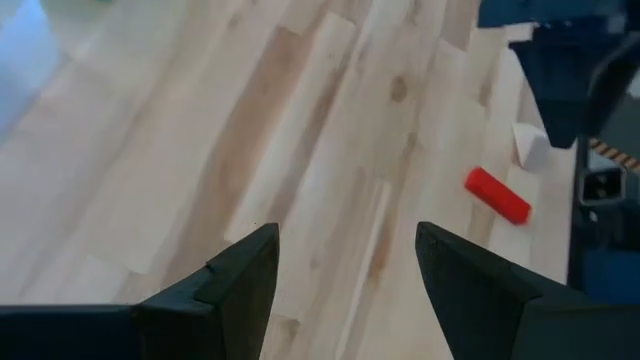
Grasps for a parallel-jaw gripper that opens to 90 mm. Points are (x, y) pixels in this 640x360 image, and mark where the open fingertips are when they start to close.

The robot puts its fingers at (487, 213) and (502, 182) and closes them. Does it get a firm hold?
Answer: Yes

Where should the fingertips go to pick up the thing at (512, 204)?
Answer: [[480, 220], [506, 174]]

